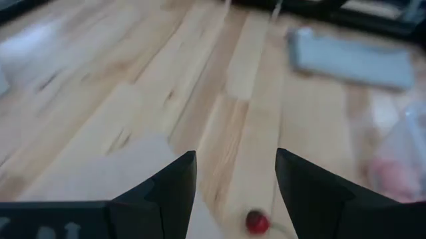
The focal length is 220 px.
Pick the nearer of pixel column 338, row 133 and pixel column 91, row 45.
Pixel column 338, row 133.

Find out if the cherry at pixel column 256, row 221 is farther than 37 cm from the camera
No.

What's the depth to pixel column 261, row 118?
27.8 cm.

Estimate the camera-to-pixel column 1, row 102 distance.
24.9 cm.

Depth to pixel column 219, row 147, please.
24.4 cm.

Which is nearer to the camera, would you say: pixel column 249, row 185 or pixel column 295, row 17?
Pixel column 249, row 185.

